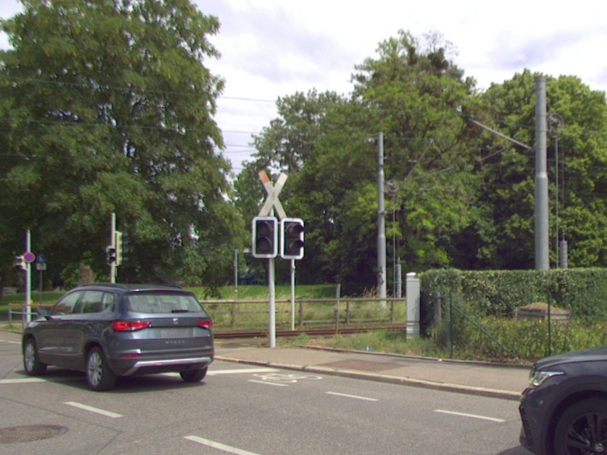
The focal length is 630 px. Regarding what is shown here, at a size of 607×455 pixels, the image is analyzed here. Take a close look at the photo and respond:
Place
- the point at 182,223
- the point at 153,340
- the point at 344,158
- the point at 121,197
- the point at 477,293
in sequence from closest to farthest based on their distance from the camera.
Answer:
the point at 153,340
the point at 477,293
the point at 121,197
the point at 182,223
the point at 344,158

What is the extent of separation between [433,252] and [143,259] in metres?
16.9

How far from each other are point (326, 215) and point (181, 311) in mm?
56882

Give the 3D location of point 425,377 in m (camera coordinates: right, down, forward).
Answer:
(2.00, 2.39, 10.01)

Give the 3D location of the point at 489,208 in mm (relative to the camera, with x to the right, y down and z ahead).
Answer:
(12799, -1264, 42122)

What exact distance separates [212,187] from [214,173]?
3.17 metres

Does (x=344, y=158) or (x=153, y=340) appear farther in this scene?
(x=344, y=158)

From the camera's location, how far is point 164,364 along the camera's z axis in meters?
8.87

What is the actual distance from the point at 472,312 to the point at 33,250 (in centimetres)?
2660

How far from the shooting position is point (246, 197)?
7790cm

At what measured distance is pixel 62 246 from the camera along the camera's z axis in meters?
34.0

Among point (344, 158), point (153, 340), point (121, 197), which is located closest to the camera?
point (153, 340)

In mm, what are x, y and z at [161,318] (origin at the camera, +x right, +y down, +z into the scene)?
(-1966, 1260, 9064)

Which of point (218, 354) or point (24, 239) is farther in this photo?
point (24, 239)

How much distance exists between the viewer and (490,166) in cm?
4607

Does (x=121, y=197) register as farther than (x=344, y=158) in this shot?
No

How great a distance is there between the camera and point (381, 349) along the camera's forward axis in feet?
44.5

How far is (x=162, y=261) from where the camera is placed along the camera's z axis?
1277 inches

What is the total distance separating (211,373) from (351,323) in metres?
15.7

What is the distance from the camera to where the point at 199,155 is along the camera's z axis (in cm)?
3300

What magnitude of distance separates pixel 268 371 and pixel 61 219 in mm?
21318

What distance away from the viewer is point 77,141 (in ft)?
96.8

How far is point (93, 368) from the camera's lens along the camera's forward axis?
9.71 meters
